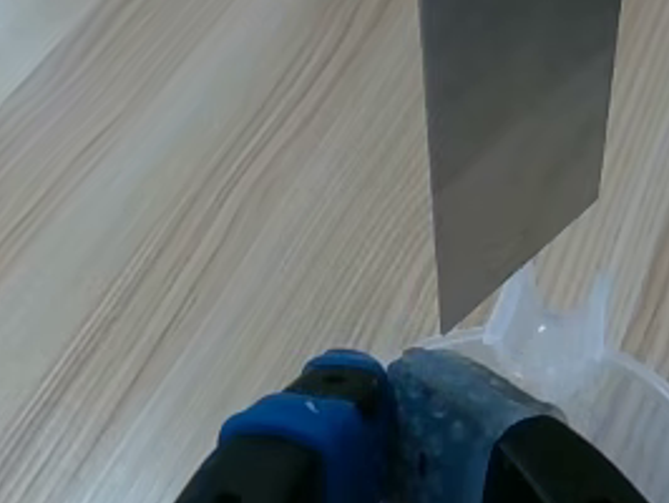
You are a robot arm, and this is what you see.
**Question:** How far is the surface at column 391, row 132 from the surface at column 179, row 383? In centimeters, please.
**Answer:** 15.9

**Question:** How far is the surface at column 330, row 275 from the surface at column 124, row 139? In centimeters, please.
**Answer:** 13.8

**Question:** How far is the surface at column 401, row 298 from the surface at column 28, row 267? In centimeters, please.
**Answer:** 15.7

**Question:** What's the distance to the surface at column 124, row 139 from the camera position? In centimeters, please.
**Answer:** 47.0

**Question:** Of the two, the surface at column 401, row 298 and the surface at column 391, row 132, which is closest to the camera?
**Answer:** surface at column 401, row 298

**Question:** Relative to the camera, is the surface at column 665, row 3 nearer than the surface at column 28, row 267?
**Answer:** No

**Question:** Tell me the distance from the viewpoint to the surface at column 330, row 275. In centimeters, please.
**Answer:** 39.1

